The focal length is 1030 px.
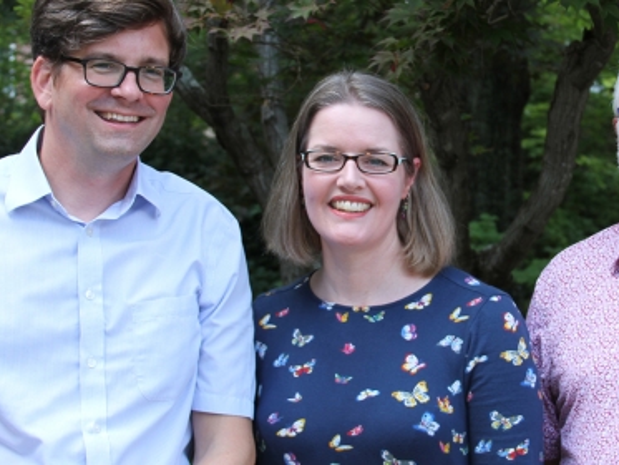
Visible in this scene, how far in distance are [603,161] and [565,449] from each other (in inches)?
221

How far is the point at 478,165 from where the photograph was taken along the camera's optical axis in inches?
281

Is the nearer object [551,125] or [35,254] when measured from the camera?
[35,254]

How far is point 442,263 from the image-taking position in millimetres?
2758

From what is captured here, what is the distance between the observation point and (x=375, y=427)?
8.19 ft

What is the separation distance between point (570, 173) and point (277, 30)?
4.93ft

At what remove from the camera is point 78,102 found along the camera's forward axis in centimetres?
248

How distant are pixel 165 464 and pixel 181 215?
623mm

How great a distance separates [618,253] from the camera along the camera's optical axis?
2.83 meters

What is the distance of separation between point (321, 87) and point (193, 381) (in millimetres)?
840

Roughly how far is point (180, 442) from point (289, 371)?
0.34 m

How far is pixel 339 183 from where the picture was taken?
104 inches

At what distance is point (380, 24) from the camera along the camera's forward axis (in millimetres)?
4127

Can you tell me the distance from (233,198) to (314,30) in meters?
3.58

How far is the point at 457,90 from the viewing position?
4703 millimetres

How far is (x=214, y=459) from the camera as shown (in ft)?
8.37

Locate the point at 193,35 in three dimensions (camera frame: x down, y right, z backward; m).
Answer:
(-0.69, -0.41, -3.67)

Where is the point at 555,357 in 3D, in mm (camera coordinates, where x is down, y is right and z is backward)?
(348, 681, -2828)

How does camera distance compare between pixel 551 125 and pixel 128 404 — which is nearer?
pixel 128 404

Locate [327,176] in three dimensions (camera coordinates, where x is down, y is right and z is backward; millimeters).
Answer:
(-143, 47, -2667)

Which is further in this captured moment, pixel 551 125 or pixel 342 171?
pixel 551 125
